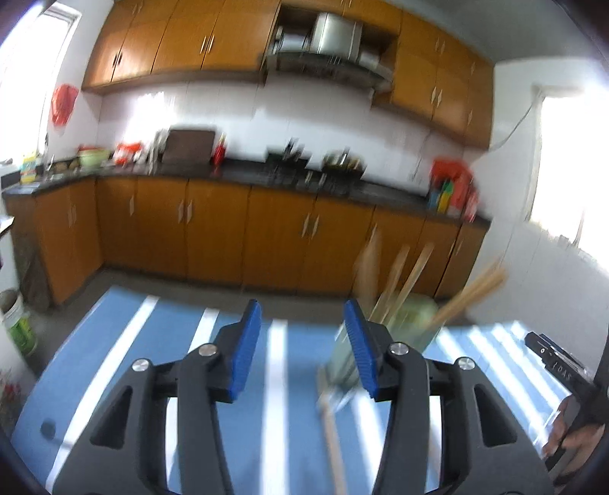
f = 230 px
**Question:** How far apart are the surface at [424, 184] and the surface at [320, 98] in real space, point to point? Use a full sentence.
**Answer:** The surface at [424, 184] and the surface at [320, 98] are 4 ft apart.

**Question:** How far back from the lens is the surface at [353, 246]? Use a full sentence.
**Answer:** The surface at [353, 246] appears at a camera distance of 5 ft.

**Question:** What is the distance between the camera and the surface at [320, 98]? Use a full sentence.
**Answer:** The surface at [320, 98] has a depth from the camera of 5 ft.

